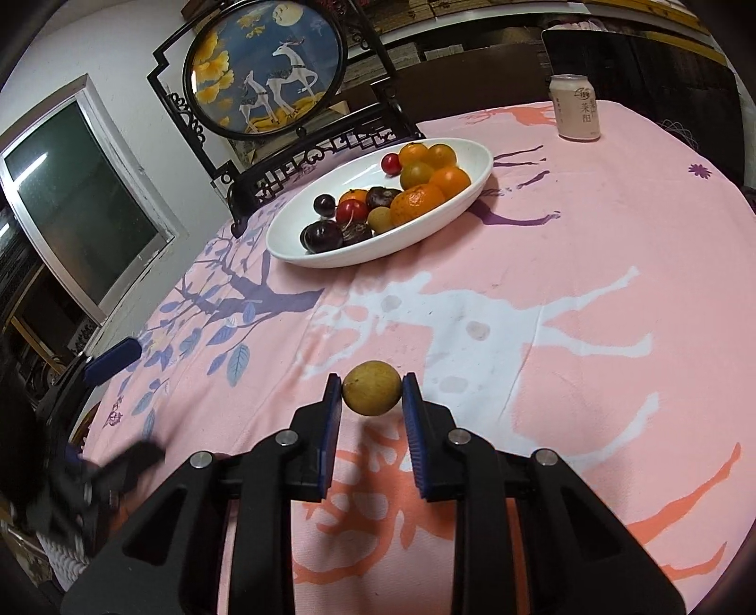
(1) How much jaw opening does the small yellow-brown fruit require? In centimetres, please.
Solution: ~2.6 cm
(2) In three-dimensional space, how far apart are the small yellow-brown fruit seen at column 372, row 388 and the white bowl seen at column 331, row 258? In centimetres, please.
Solution: ~12.5 cm
